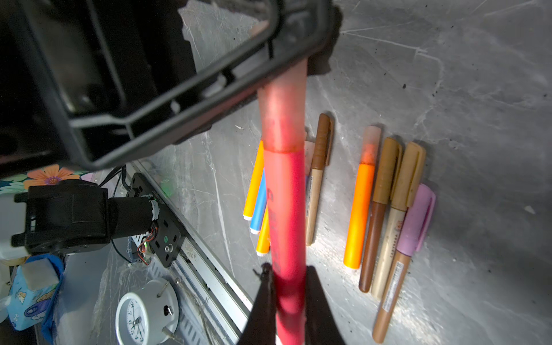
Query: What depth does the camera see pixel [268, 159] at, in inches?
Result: approx. 2.7 inches
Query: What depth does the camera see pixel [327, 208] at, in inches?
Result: approx. 8.3 inches
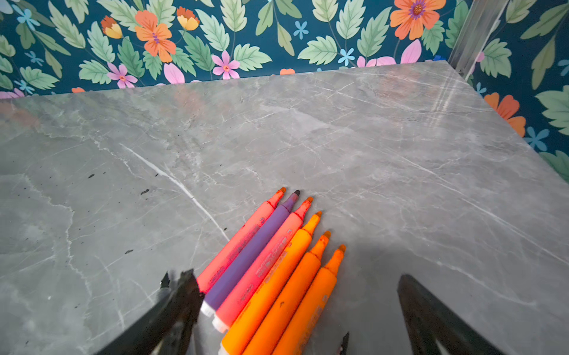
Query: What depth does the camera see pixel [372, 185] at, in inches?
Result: approx. 8.7 inches
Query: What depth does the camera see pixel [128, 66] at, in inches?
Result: approx. 16.3 inches
